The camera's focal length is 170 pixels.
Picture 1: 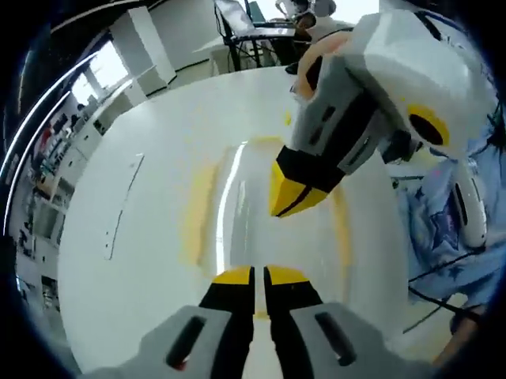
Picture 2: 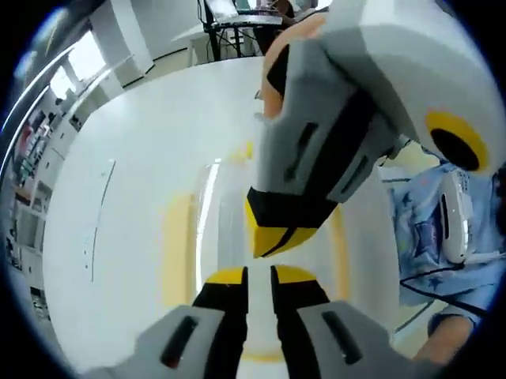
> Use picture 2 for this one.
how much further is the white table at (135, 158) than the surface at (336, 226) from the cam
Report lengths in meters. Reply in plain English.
The white table at (135, 158) is 0.088 meters farther back.
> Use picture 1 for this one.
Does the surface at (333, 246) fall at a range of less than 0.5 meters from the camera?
Yes.
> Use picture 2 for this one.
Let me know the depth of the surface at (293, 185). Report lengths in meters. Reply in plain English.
Maybe 0.075 meters.
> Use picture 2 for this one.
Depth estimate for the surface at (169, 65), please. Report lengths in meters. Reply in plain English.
Approximately 2.518 meters.
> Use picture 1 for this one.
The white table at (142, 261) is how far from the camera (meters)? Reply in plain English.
0.232 meters.
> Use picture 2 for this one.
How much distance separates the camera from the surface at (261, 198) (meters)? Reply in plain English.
0.080 meters.
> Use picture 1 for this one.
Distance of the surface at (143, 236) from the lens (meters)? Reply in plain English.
0.257 meters or so.
